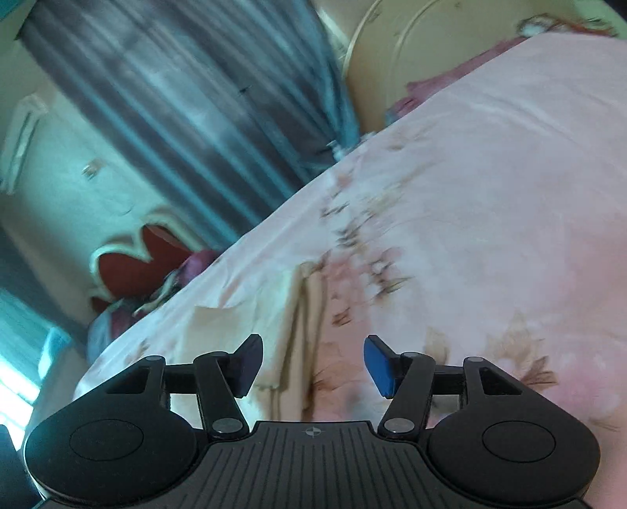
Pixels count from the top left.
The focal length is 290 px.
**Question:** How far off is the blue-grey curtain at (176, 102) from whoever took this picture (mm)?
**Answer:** about 1267 millimetres

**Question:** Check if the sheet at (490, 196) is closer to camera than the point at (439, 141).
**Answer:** yes

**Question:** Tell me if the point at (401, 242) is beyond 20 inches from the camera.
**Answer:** no

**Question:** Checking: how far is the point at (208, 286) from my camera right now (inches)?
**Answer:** about 22.0 inches

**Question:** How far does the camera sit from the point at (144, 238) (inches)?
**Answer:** about 70.4 inches

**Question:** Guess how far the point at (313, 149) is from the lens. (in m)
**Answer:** about 1.482 metres

